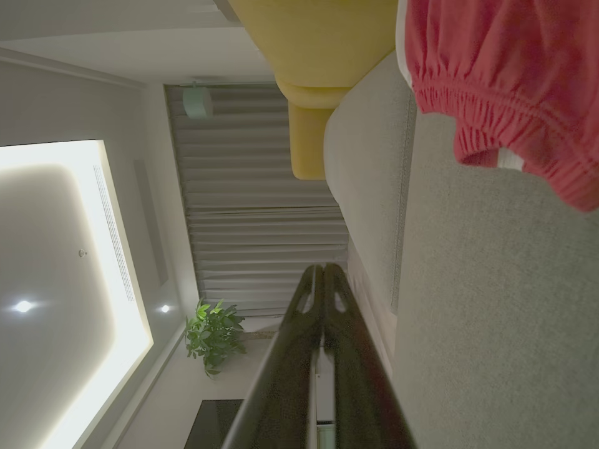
<question>Any shorts in view? (yes/no)</question>
<answer>Yes</answer>
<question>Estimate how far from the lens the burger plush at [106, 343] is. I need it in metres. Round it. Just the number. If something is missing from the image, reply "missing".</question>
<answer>missing</answer>
